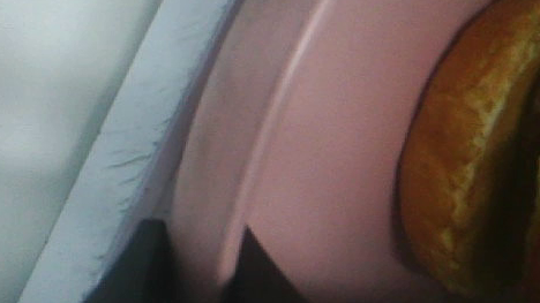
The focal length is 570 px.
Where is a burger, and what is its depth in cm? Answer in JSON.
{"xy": [466, 156], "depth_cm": 15.2}
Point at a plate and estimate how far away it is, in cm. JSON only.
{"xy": [327, 156], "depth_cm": 14.8}
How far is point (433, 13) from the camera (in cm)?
15.5
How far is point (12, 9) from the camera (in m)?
0.156
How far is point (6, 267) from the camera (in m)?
0.180
